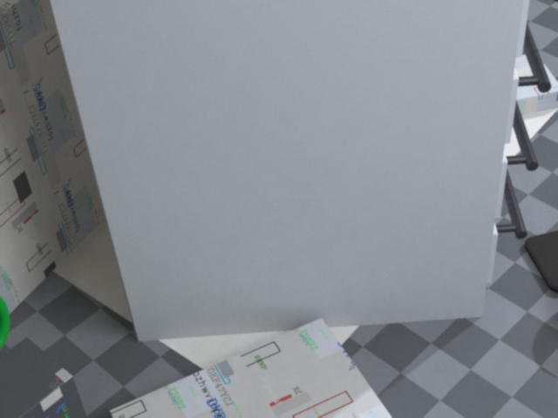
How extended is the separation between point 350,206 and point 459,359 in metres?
0.186

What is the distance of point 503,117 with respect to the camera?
0.755 m

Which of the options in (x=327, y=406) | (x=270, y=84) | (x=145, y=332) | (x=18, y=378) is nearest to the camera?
(x=270, y=84)

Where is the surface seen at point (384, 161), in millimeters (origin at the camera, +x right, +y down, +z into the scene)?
(83, -37, 781)

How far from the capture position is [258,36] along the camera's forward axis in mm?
694

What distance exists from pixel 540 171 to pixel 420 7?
0.425 meters

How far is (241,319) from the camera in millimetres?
910

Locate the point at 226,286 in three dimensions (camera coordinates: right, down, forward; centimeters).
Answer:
(-4.6, 6.8, 87.7)

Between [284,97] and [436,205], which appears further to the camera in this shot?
[436,205]

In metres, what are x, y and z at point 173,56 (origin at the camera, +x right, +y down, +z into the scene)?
(-0.074, -0.108, 0.703)

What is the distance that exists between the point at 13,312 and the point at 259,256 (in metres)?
0.269

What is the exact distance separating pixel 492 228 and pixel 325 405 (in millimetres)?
204

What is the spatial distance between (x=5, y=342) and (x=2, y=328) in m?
0.043

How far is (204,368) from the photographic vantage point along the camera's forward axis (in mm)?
900

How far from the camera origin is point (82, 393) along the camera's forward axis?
889mm

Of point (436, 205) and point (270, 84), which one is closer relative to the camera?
point (270, 84)

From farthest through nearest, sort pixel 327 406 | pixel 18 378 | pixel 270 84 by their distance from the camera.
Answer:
pixel 327 406 > pixel 18 378 > pixel 270 84

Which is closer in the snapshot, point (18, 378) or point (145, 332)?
point (18, 378)

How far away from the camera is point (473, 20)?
2.271 ft

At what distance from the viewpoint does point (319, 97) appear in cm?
73.4

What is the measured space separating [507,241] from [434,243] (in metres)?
0.166

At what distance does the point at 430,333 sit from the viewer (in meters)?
0.913

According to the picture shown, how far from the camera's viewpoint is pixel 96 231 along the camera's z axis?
1033mm
